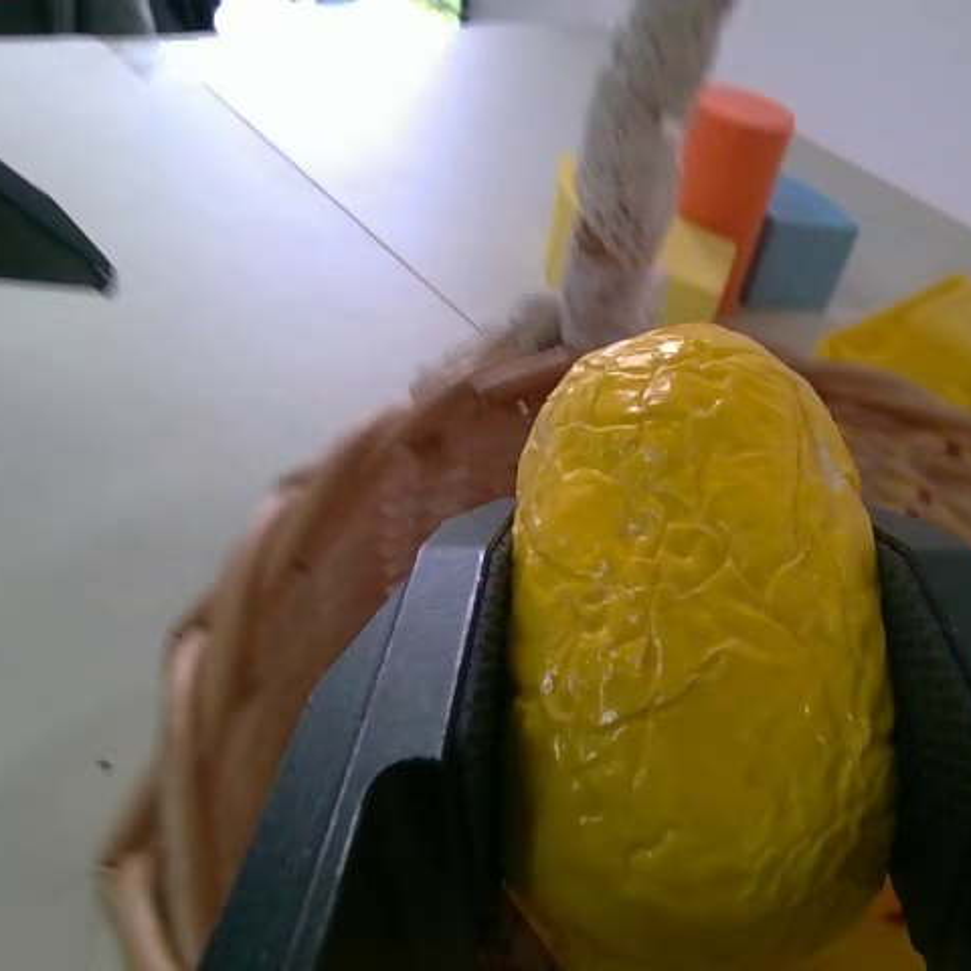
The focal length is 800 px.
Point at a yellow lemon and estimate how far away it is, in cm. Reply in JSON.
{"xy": [704, 787], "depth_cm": 6.3}
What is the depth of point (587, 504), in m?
0.077
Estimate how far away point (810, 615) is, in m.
0.070
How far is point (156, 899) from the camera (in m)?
0.084
